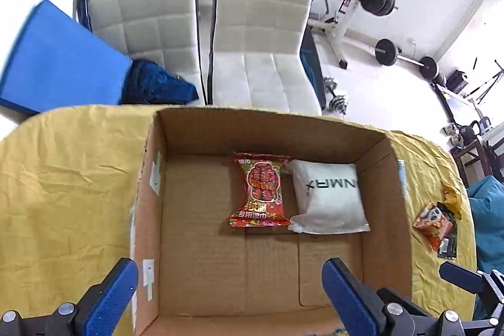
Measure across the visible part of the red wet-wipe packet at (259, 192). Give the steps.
Actual size: about 10.1 cm
Edge pixels: (259, 155), (259, 227)
Size in pixels = 227 - 155 = 72 px
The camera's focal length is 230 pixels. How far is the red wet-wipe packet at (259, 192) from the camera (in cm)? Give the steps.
Distance = focal length * actual size / size in pixels = 230 * 10.1 / 72 = 32.3 cm
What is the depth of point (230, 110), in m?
0.256
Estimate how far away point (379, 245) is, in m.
0.291
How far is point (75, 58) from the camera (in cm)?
44.2
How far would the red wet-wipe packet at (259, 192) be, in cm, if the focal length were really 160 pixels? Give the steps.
Distance = focal length * actual size / size in pixels = 160 * 10.1 / 72 = 22.4 cm
